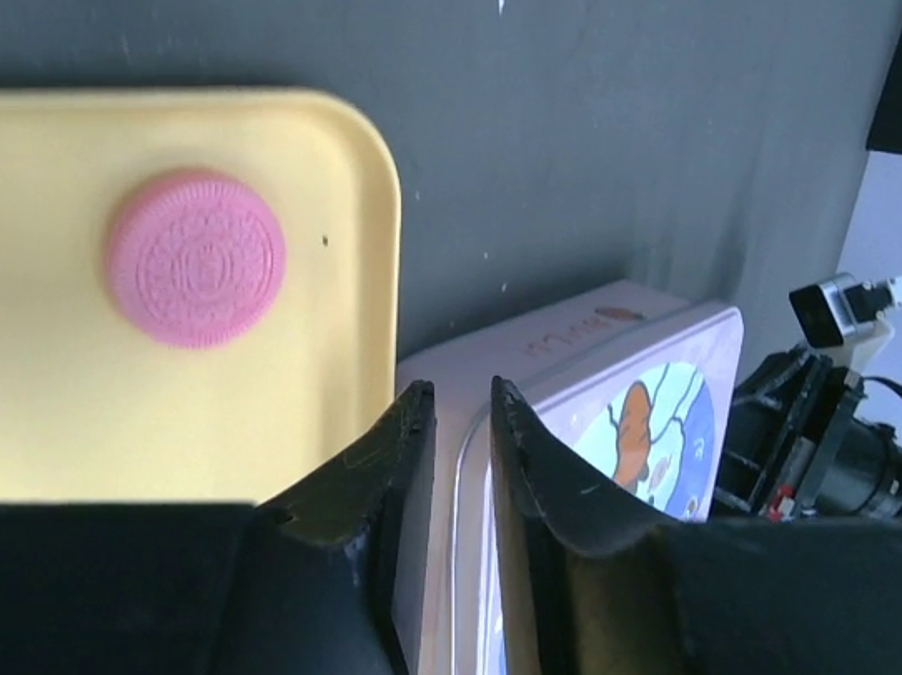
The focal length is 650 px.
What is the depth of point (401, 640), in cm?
7.5
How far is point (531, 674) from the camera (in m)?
0.070
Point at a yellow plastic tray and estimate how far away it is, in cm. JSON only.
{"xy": [45, 401], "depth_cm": 14.8}
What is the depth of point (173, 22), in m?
0.145
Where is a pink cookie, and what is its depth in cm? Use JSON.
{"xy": [198, 243], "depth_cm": 15.5}
